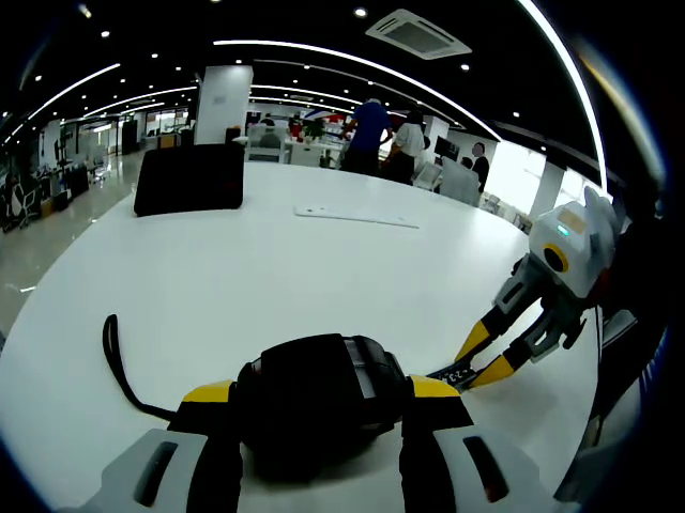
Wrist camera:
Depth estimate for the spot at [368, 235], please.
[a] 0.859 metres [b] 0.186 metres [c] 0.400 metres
c
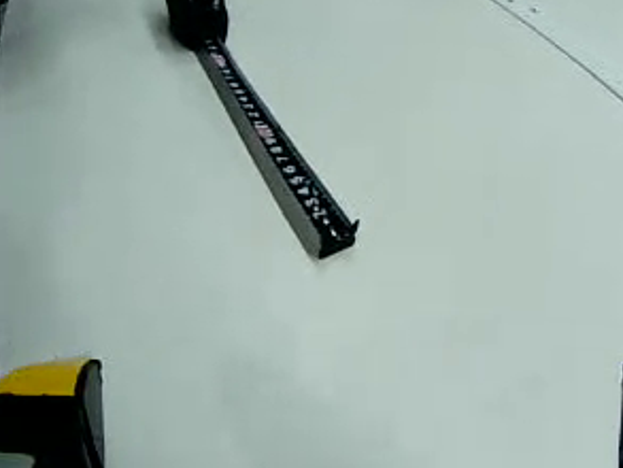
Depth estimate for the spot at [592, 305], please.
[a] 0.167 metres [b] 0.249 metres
b
